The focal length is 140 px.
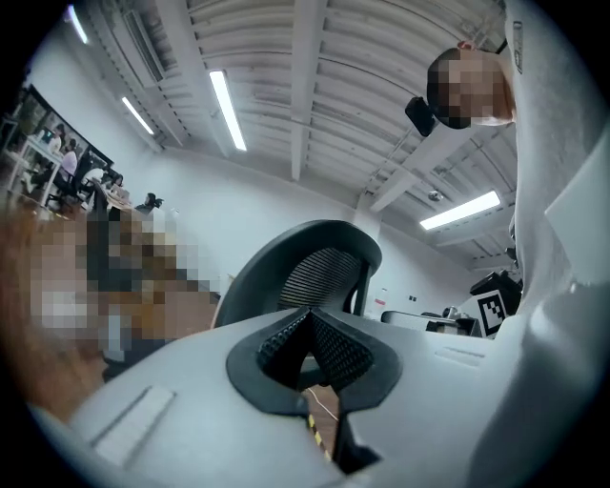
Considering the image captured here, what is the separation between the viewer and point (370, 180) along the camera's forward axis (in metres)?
2.294

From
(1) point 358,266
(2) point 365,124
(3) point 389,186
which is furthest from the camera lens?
(3) point 389,186

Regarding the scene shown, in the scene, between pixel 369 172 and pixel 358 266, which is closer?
pixel 358 266

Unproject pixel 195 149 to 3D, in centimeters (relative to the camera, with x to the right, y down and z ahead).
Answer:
(-273.8, -223.4, 264.8)

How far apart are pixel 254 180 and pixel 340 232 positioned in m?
3.046

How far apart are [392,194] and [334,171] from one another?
1.135 meters

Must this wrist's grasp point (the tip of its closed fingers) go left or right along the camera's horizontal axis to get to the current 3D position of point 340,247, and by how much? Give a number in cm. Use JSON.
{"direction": "right", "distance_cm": 3.0}

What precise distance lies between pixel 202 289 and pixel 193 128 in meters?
3.602

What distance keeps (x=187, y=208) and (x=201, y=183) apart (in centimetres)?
62.1

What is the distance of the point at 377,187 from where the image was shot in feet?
7.884

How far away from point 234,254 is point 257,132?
7.398 ft

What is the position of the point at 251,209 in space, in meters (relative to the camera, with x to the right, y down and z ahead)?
(-1.068, -0.584, 2.599)

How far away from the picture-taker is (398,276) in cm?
258.7

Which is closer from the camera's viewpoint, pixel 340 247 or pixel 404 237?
pixel 340 247

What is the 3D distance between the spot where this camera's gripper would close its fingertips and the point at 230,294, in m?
0.076

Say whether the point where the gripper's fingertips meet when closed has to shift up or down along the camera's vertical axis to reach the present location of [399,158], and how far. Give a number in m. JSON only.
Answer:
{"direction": "up", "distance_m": 1.207}

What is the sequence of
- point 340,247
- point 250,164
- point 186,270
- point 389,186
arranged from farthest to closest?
point 250,164, point 186,270, point 389,186, point 340,247

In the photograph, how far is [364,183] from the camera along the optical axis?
2.466 meters

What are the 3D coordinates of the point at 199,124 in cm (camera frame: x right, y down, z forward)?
(-235.2, -253.2, 217.5)

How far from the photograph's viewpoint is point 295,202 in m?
2.711

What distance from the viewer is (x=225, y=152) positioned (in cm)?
246.8

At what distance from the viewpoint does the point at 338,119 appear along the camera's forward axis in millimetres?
1504

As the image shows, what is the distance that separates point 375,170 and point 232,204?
8.725 ft

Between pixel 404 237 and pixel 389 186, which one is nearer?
pixel 389 186

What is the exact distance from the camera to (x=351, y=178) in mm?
2504

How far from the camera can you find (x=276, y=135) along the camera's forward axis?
83.24 inches

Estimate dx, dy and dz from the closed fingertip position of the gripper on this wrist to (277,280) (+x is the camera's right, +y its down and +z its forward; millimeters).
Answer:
(-36, -15, 21)
